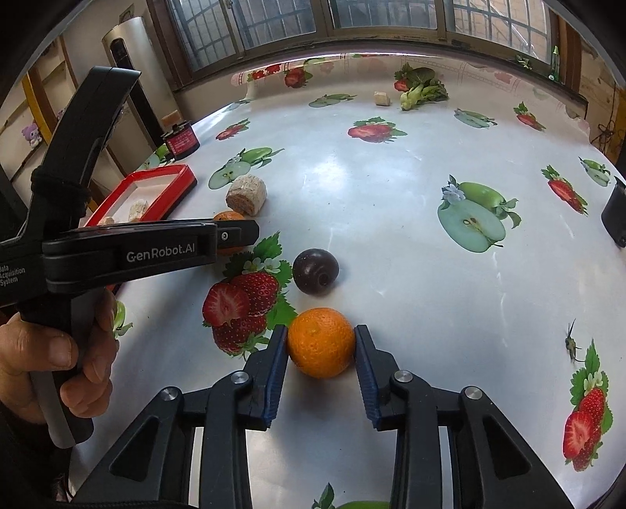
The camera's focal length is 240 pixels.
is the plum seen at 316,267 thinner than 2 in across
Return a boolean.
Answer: true
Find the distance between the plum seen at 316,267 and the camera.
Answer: 13.5 cm
